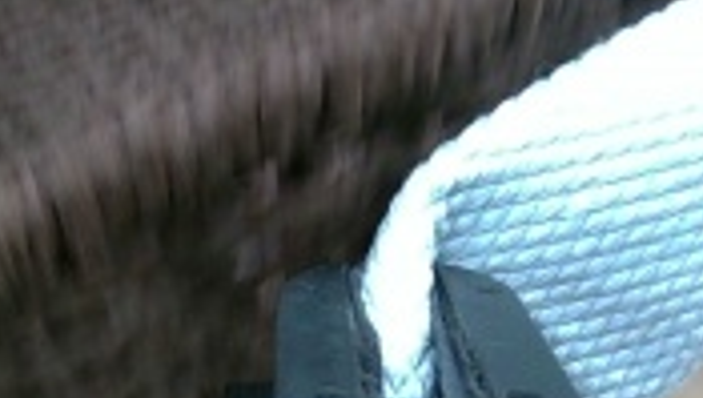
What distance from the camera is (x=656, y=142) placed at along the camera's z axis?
11.2 cm

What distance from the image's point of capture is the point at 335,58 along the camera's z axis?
11.0 centimetres

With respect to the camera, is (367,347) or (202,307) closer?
(367,347)

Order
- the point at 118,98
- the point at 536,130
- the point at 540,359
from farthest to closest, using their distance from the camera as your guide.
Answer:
the point at 118,98
the point at 536,130
the point at 540,359

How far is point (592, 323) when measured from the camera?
0.126m

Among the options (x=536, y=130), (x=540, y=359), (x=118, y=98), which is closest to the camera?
(x=540, y=359)

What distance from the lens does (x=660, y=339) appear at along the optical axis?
0.438 feet

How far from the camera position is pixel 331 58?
0.360 ft

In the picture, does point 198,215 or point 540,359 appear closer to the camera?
point 540,359

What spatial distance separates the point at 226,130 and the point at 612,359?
70 mm

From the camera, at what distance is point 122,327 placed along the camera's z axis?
0.112 meters

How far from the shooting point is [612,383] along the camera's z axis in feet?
0.448

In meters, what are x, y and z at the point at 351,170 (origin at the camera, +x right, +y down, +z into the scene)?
(0.000, -0.003, 0.101)

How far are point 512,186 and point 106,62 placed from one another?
21.4 centimetres

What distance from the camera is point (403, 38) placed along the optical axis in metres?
0.111

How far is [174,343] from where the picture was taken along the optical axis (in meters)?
0.120

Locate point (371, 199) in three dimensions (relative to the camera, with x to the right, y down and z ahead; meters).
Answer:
(0.002, 0.000, 0.109)

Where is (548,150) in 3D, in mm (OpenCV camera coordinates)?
(24, -6, 108)

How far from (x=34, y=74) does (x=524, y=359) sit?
247 millimetres
